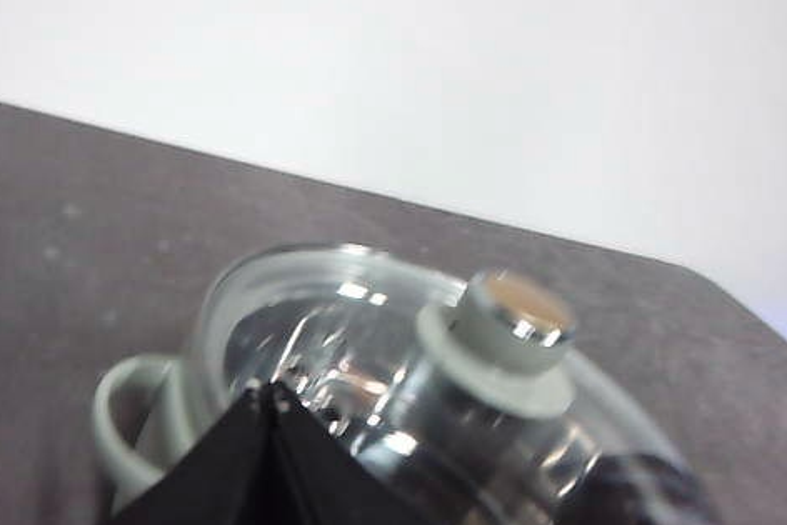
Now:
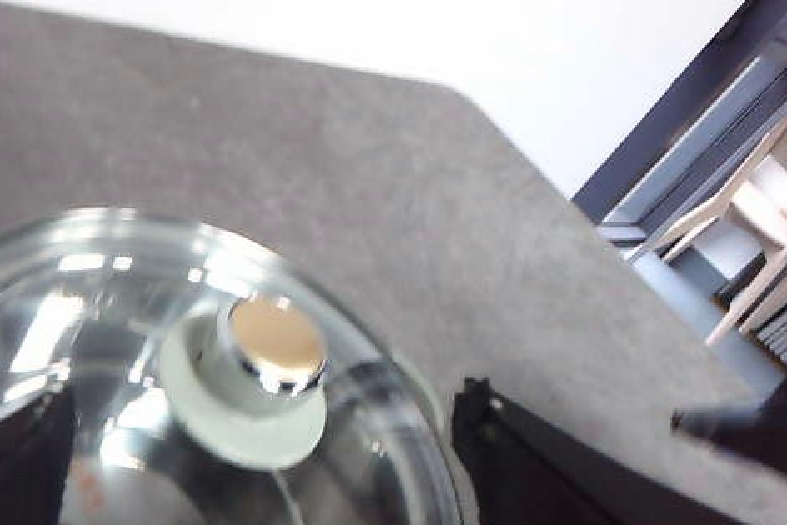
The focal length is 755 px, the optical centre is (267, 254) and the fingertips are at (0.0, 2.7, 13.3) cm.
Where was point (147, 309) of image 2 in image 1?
[394, 347]
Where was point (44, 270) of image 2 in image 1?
[312, 289]
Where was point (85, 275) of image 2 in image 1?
[347, 302]
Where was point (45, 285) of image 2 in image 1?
[313, 302]
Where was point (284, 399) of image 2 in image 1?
[535, 347]
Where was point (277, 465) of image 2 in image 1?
[528, 413]
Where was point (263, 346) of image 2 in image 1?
[515, 303]
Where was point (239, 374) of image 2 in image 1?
[493, 323]
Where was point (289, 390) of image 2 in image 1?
[540, 340]
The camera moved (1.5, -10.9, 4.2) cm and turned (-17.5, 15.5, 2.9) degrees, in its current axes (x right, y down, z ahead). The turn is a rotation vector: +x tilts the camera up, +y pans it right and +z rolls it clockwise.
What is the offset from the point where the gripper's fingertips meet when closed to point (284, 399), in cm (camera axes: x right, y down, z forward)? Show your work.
In image 1: (535, 347)
Lens distortion: small
Corrected for the turn = (535, 347) rotated by (17.5, -15.5, -2.9) degrees = (319, 106)
Shift in y = 106 - 399 = -293 px
Pixels from centre = 106 - 254 = -148 px
Depth = (focal length * move down - pixels from centre * move ahead) / shift = (755 * (-10.9) - (-148) * 4.2) / (-293) = (-8229.5 - (-621.6)) / (-293) = -7607.9 / (-293) = 26.0 cm
Right of the camera = (x - centre x) * depth / focal length = (284 - 267) * 26.0 / 755 = 0.6 cm
Down from the camera = (y - centre y) * depth / focal length = (399 - 254) * 26.0 / 755 = 5.0 cm
From the fingertips = (right, down, depth) - fingertips = (0.6, 5.0, 26.0) - (0.0, 2.7, 13.3) = (0.6, 2.3, 12.7) cm
Would the fingertips close on that exact spot? no
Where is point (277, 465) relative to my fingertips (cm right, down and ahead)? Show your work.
In image 1: (528, 413)
Lens distortion: small
Corrected for the turn = (528, 413) rotated by (17.5, -15.5, -2.9) degrees = (312, 169)
Shift in y = 169 - 465 = -296 px
Pixels from centre = 169 - 254 = -85 px
Depth = (focal length * move down - pixels from centre * move ahead) / shift = (755 * (-10.9) - (-85) * 4.2) / (-296) = (-8229.5 - (-357)) / (-296) = -7872.5 / (-296) = 26.6 cm
Right of the camera = (x - centre x) * depth / focal length = (277 - 267) * 26.6 / 755 = 0.4 cm
Down from the camera = (y - centre y) * depth / focal length = (465 - 254) * 26.6 / 755 = 7.4 cm
From the fingertips = (right, down, depth) - fingertips = (0.4, 7.4, 26.6) - (0.0, 2.7, 13.3) = (0.4, 4.7, 13.3) cm
Would the fingertips close on that exact spot? no
